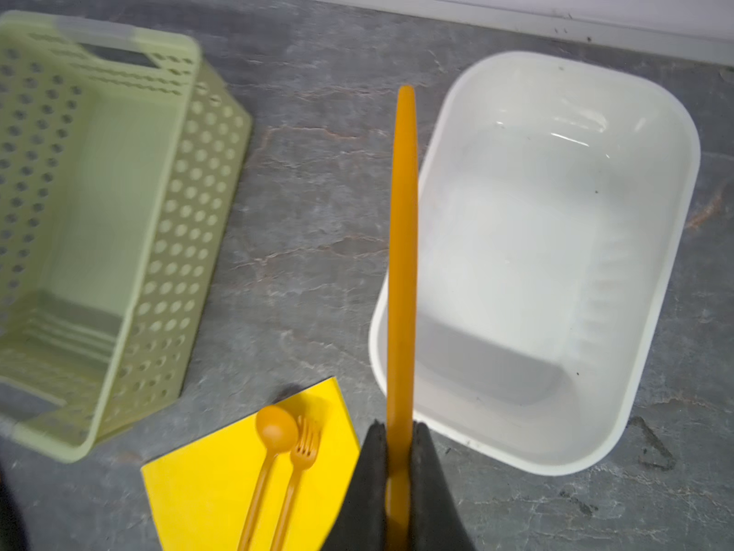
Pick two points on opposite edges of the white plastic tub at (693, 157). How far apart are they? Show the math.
True span: about 24.5 cm
Opposite edges: (484, 454), (587, 64)
Span in the image = sqrt((587 - 484)^2 + (454 - 64)^2) = 403 px
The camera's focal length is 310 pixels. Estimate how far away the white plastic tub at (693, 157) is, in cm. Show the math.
Distance = focal length * true span / span in the image = 310 * 24.5 / 403 = 18.8 cm
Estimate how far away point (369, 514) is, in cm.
6.1
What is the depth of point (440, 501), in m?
0.06
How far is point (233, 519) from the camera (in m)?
0.27
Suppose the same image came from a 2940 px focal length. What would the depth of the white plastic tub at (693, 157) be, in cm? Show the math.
Distance = focal length * true span / span in the image = 2940 * 24.5 / 403 = 178.7 cm
